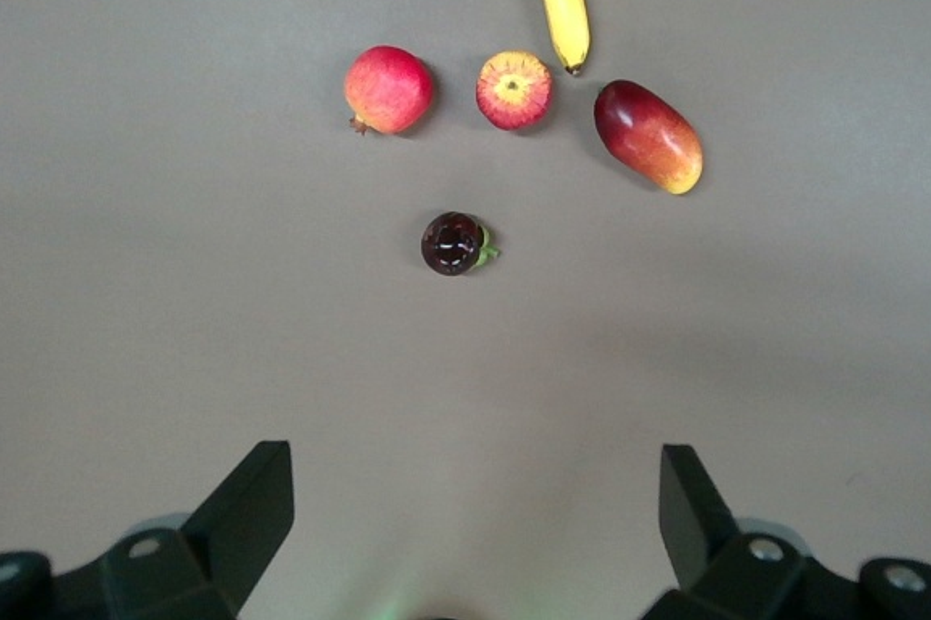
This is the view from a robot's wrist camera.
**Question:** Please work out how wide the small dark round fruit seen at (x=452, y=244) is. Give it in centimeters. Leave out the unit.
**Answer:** 6.6

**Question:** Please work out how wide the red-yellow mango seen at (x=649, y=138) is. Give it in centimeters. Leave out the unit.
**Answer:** 6.5

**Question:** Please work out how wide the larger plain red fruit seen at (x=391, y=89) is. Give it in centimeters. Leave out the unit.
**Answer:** 7.7

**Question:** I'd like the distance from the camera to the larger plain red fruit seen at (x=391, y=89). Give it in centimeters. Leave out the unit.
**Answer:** 55.9

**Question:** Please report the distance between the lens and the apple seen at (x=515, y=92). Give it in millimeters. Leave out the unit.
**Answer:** 554

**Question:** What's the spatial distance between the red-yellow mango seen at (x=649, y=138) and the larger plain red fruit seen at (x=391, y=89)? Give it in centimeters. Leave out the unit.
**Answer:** 23.5

